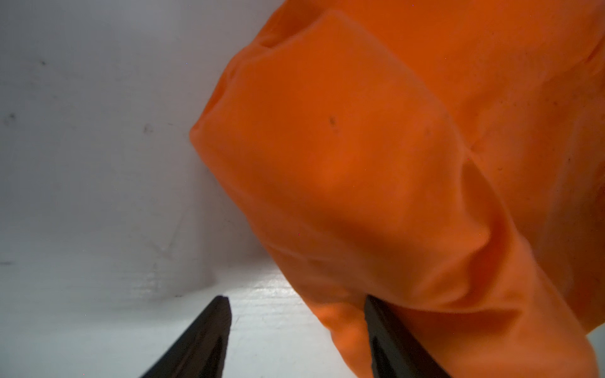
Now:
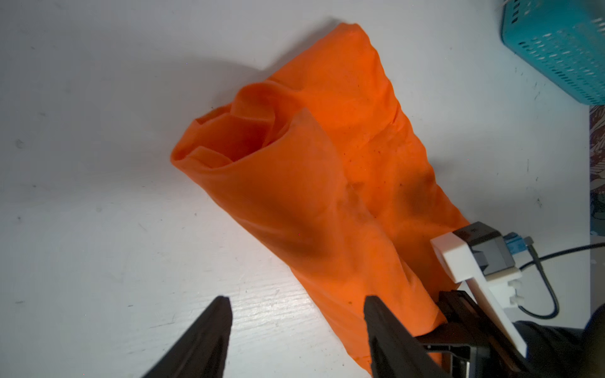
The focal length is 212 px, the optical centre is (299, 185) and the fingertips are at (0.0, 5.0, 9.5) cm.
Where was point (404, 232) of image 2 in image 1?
[557, 253]
